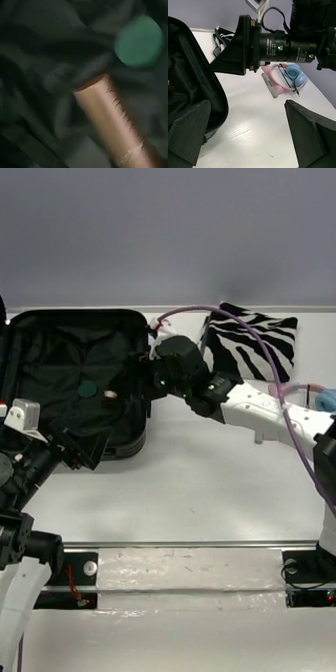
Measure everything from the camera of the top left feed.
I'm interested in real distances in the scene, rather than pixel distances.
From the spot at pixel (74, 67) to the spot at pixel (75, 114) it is 2 inches.
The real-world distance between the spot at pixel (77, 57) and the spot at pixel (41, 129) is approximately 4 inches.
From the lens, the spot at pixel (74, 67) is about 15 inches away.
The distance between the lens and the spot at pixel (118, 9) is 15 inches.
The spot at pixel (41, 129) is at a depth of 15 inches.
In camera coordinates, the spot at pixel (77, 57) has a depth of 15 inches.
